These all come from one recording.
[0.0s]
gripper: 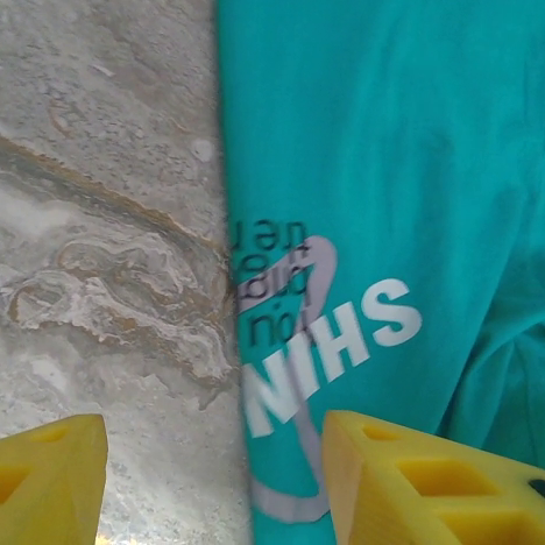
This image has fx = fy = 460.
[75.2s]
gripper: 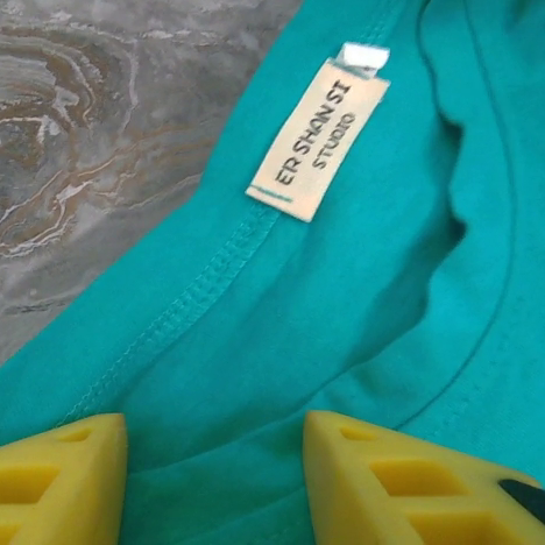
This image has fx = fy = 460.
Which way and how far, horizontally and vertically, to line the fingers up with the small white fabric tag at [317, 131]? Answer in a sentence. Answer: Shift it 2.3 cm to the right and 5.5 cm up.
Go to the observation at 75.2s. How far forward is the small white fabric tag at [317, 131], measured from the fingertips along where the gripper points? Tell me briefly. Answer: Close to 3.8 cm.
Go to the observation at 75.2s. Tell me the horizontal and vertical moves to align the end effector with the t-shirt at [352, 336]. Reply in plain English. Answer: Needs 3.0 cm to the right and 1.6 cm up to point at the t-shirt at [352, 336].
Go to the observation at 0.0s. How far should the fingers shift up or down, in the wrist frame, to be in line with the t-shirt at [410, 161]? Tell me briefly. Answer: Roughly 1.7 cm up.
